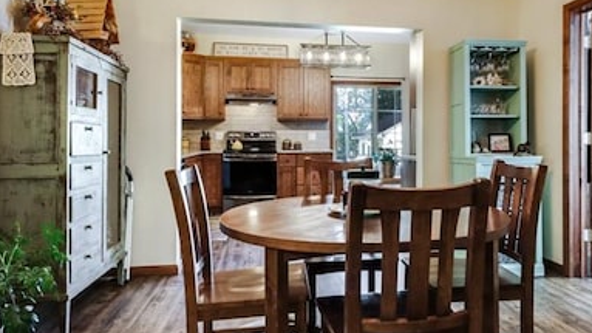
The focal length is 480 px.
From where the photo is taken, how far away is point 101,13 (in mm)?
3331

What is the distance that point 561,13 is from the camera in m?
3.46

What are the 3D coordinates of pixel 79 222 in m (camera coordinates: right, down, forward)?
(-1.21, 0.31, 2.95)

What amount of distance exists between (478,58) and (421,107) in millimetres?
641

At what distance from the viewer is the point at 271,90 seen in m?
7.08

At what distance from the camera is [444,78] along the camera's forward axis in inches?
159

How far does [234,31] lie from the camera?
6.80 meters

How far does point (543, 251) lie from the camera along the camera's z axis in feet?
12.3

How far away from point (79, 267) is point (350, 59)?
11.0 ft

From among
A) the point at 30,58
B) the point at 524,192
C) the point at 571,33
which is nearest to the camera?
the point at 524,192

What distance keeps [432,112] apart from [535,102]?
877mm

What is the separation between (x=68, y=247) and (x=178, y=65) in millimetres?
1676

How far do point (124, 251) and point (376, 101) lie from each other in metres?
4.92

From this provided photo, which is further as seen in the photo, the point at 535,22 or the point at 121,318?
the point at 535,22

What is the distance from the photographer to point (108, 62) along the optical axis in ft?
11.0

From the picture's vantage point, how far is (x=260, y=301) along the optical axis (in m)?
1.86

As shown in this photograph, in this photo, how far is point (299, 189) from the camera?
6.97m

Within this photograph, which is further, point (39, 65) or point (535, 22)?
point (535, 22)

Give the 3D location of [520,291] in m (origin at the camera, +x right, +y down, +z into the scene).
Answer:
(0.94, 0.53, 1.97)

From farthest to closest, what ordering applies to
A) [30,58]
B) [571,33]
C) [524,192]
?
[571,33], [30,58], [524,192]

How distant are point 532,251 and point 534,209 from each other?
0.18 meters

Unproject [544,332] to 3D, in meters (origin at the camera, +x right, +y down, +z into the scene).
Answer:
(1.40, 0.93, 2.63)
